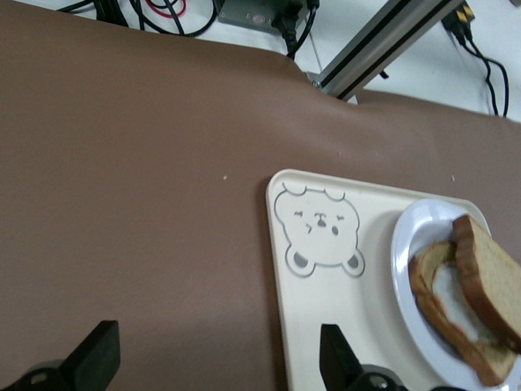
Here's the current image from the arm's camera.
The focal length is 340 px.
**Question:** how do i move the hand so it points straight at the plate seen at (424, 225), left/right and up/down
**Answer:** Right by 22.8 cm / up by 2.7 cm.

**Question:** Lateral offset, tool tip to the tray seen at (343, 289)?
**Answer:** Right by 11.5 cm.

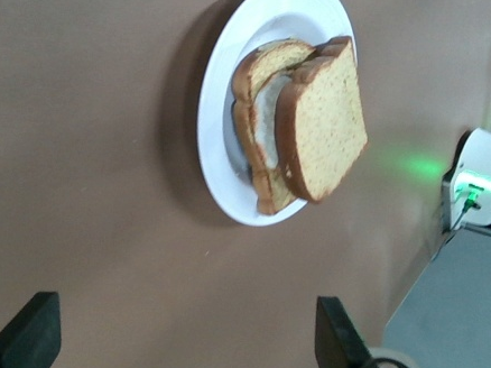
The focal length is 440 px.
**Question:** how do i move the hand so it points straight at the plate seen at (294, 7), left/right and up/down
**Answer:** Right by 7.5 cm / up by 16.8 cm.

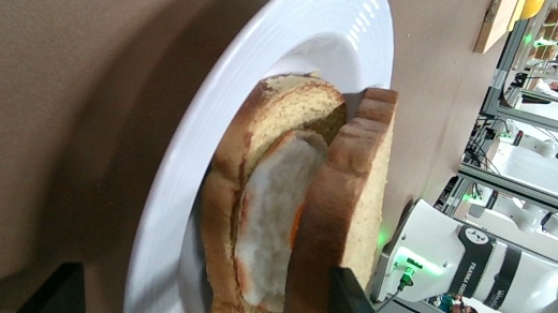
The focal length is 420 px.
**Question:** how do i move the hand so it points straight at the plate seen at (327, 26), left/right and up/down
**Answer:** Right by 5.1 cm / up by 10.7 cm.

